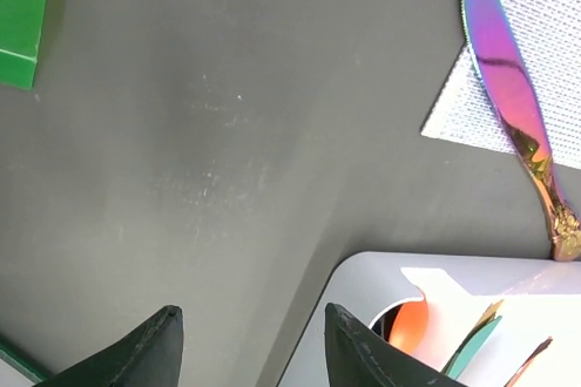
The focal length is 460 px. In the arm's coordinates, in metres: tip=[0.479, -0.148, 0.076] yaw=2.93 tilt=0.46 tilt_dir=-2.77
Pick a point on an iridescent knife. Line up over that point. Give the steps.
Iridescent knife: pixel (499, 65)
Going straight down, the gripper lands at: (203, 232)
Error right in the image: about 0.128 m
Error up in the image: about 0.056 m
Image right, in the arm's axes = (cos(yaw), sin(yaw)) = (cos(2.93), sin(2.93)) = (-0.978, 0.210)
Image up, in the arm's axes = (-sin(yaw), cos(yaw)) = (-0.210, -0.978)
Move = error right * image right + error up * image up = 0.128 * (-0.978, 0.210) + 0.056 * (-0.210, -0.978) = (-0.137, -0.028) m
Target = tip + move = (0.479, -0.148) + (-0.137, -0.028) = (0.342, -0.176) m
Distance to move = sqrt((-0.137)^2 + (-0.028)^2) = 0.140 m
Lined up before the move (within 0.02 m)? 0.140 >= 0.02, so no
